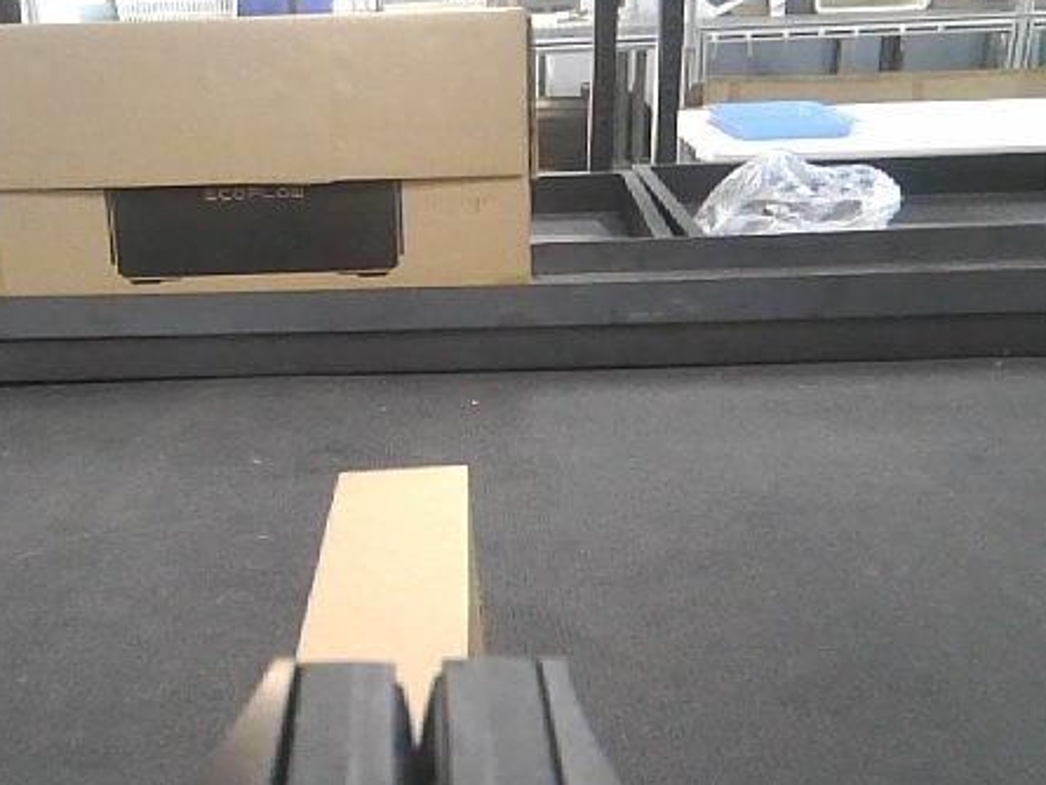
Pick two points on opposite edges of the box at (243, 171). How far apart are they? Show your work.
True span: about 21.3 cm
Edges: (239, 21), (247, 291)
Span in pixels = sqrt((247 - 239)^2 + (291 - 21)^2) = 270 px
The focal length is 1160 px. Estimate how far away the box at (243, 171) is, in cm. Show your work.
Depth = focal length * true span / span in pixels = 1160 * 21.3 / 270 = 91.5 cm
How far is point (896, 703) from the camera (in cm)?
55.9
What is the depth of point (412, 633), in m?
0.37
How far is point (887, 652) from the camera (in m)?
0.60
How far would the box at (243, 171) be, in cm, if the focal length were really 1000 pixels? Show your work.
Depth = focal length * true span / span in pixels = 1000 * 21.3 / 270 = 78.9 cm
